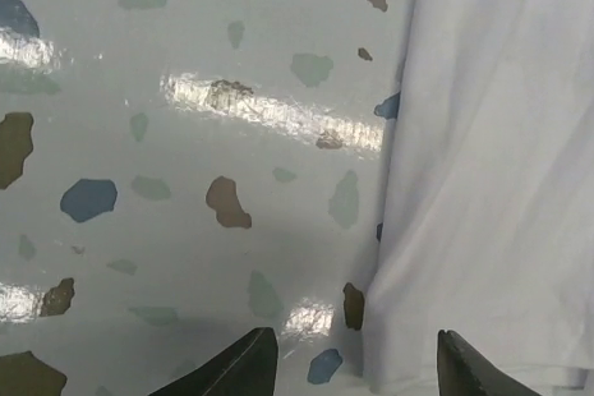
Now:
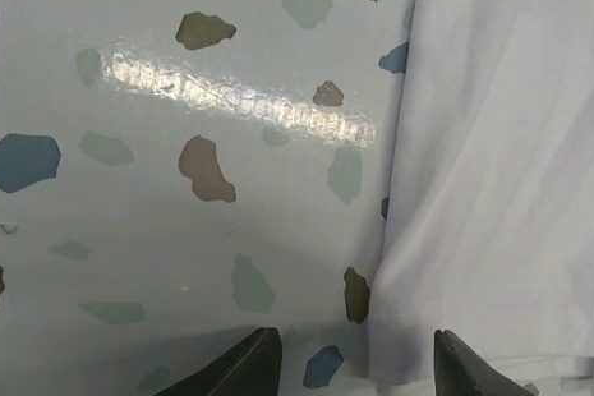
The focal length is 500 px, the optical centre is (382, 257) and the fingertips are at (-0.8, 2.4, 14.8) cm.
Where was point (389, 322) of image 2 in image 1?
[381, 330]
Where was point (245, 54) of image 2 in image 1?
[261, 110]
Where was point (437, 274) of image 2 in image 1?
[424, 289]
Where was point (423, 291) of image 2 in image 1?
[412, 304]
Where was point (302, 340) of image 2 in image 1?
[306, 342]
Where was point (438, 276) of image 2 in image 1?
[425, 291]
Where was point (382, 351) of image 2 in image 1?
[375, 355]
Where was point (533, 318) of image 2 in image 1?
[521, 331]
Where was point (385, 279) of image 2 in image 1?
[376, 292]
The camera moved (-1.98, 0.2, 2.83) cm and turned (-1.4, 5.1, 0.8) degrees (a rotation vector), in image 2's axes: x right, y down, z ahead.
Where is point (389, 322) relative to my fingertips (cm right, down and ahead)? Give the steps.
Same point in image 1: (381, 330)
Lens distortion: small
Without the rotation = (381, 330) rotated by (1.4, -5.1, -0.8) degrees = (337, 318)
Parallax in x = 337 − 389 = -52 px
Pixels from centre = 337 − 382 = -45 px
Depth = (focal length × move right − pixels from centre × move ahead) ÷ parallax = (500 × (-1.98) − (-45) × 2.83) ÷ (-52) = (-990 − (-127.35)) ÷ (-52) = -862.65 ÷ (-52) = 16.6 cm
Right of the camera = (x − centre x) × depth ÷ focal length = (389 − 382) × 16.6 ÷ 500 = 0.2 cm
Down from the camera = (y − centre y) × depth ÷ focal length = (322 − 257) × 16.6 ÷ 500 = 2.2 cm
Offset = (right, down, depth) − fingertips = (0.2, 2.2, 16.6) − (-0.8, 2.4, 14.8) = (1.0, -0.2, 1.8) cm
Between the fingers? maybe
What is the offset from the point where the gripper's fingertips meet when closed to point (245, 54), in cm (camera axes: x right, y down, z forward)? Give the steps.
Same point in image 1: (261, 110)
Lens distortion: small
Without the rotation = (261, 110) rotated by (1.4, -5.1, -0.8) degrees = (209, 95)
Parallax in y = 95 − 54 = 41 px
Pixels from centre = 95 − 257 = -162 px
Depth = (focal length × move down − pixels from centre × move ahead) ÷ parallax = (500 × 0.2 − (-162) × 2.83) ÷ 41 = (100 − (-458.46)) ÷ 41 = 558.46 ÷ 41 = 13.6 cm
Right of the camera = (x − centre x) × depth ÷ focal length = (245 − 382) × 13.6 ÷ 500 = -3.7 cm
Down from the camera = (y − centre y) × depth ÷ focal length = (54 − 257) × 13.6 ÷ 500 = -5.5 cm
Offset = (right, down, depth) − fingertips = (-3.7, -5.5, 13.6) − (-0.8, 2.4, 14.8) = (-2.9, -7.9, -1.2) cm
Between the fingers? no
